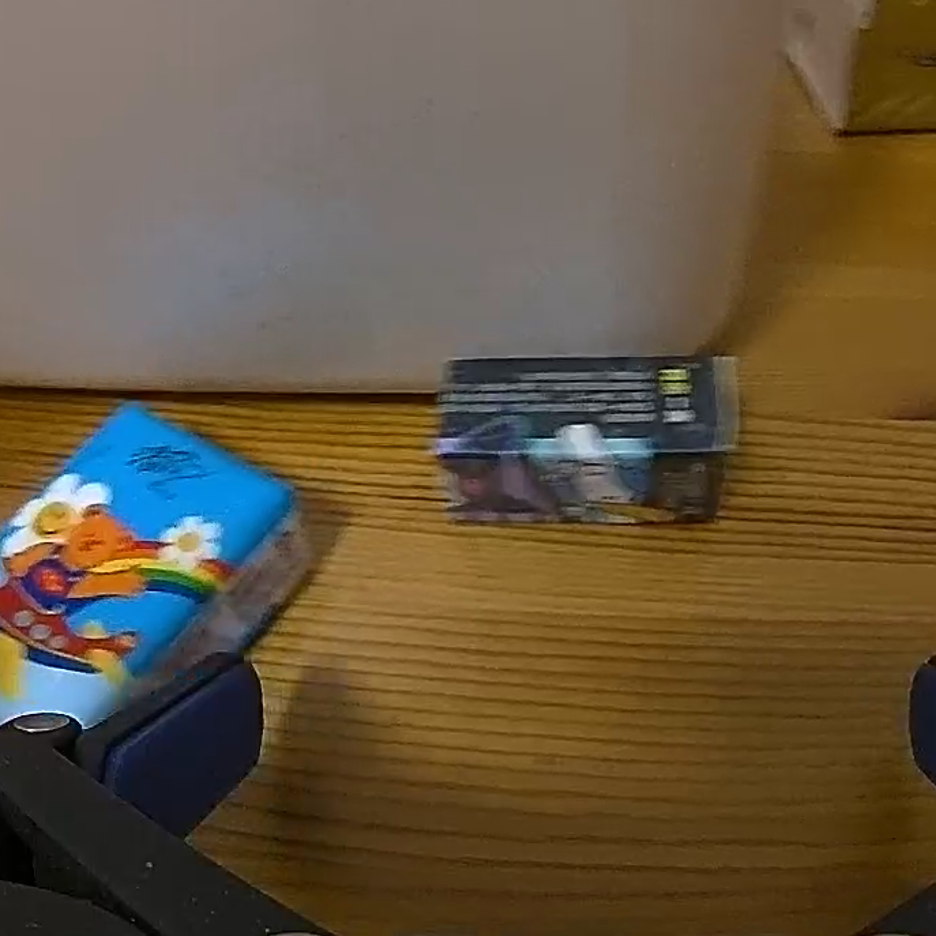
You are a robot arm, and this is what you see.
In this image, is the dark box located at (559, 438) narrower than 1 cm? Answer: Nope
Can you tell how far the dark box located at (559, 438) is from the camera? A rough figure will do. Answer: It's roughly 17 cm from the lens.
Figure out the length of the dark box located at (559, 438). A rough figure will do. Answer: around 5 cm
